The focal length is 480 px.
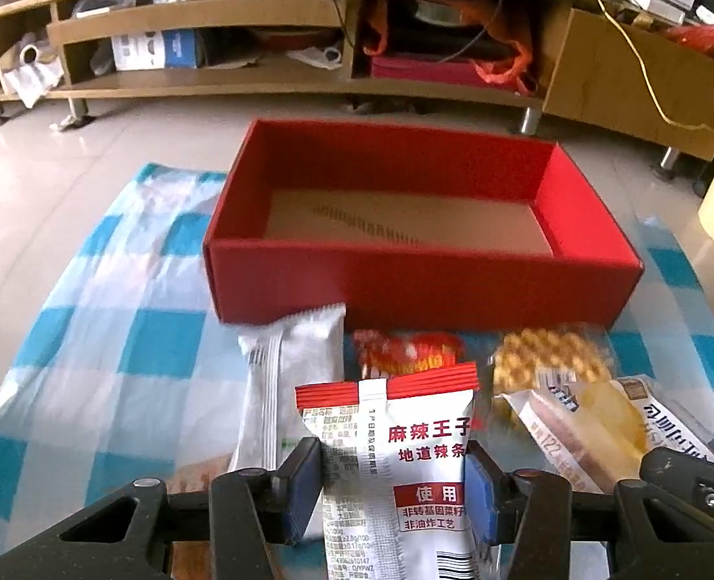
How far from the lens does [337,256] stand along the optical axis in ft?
0.913

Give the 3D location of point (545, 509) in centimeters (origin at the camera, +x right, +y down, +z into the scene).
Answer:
(3.5, 4.1, 7.9)

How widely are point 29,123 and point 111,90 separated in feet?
1.367

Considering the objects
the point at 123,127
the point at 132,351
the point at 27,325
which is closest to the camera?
the point at 132,351

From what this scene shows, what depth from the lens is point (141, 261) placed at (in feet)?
1.188

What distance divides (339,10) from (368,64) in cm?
16.5

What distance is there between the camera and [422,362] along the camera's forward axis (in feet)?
0.951

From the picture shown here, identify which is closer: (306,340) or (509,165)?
(306,340)

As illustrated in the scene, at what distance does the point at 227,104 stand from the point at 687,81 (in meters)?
1.031

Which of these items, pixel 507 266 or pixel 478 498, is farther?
pixel 507 266

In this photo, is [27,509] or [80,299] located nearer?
[27,509]

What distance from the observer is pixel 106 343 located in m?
0.308

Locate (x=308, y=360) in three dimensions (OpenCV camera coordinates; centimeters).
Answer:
(-2.7, 3.9, 26.8)

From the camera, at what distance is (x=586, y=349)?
0.293 metres

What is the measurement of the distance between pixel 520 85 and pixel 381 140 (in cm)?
65.7

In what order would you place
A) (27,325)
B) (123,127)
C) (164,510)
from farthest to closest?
1. (123,127)
2. (27,325)
3. (164,510)

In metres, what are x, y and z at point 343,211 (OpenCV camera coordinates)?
(-0.013, -0.069, 0.420)

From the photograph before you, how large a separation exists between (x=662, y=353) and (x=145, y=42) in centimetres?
114.3

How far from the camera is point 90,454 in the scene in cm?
25.3

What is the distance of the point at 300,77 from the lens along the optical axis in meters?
0.947

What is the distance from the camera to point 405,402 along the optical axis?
13.0cm

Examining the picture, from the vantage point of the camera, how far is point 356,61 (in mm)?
915

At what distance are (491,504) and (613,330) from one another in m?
0.298
